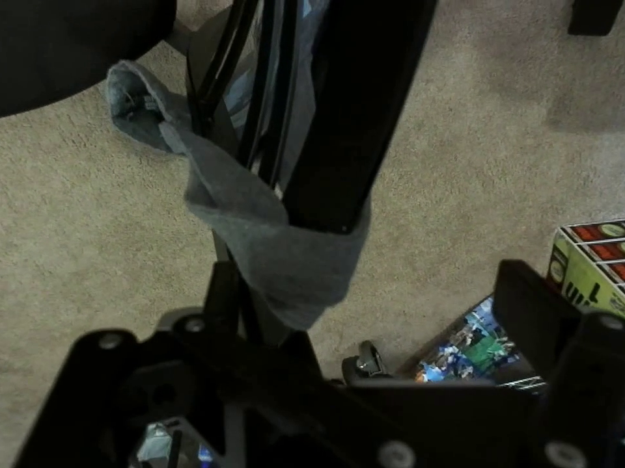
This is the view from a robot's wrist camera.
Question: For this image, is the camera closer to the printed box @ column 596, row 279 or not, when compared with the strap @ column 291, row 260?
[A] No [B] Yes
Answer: [A]

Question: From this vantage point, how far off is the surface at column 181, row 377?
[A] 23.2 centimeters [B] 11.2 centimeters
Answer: [B]

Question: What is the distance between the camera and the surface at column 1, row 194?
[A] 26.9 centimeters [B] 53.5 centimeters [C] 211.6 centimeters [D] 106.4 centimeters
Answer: [D]

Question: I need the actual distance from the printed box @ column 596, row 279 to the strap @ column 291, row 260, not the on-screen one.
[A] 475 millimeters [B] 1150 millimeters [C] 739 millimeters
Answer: [B]

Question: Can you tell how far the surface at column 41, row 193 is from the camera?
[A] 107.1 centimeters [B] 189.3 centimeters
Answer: [A]

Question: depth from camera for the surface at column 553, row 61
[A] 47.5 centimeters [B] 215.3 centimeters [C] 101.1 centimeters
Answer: [C]

